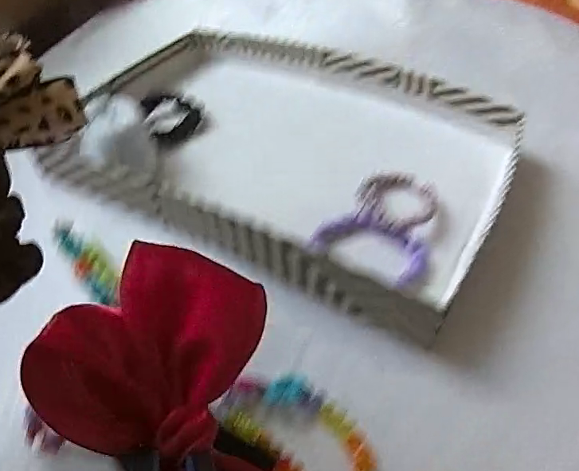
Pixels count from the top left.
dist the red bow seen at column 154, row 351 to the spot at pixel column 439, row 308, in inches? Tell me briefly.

I get 5.6 inches.

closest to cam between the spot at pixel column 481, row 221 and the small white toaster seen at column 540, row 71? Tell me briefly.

The camera can't see the small white toaster from here.

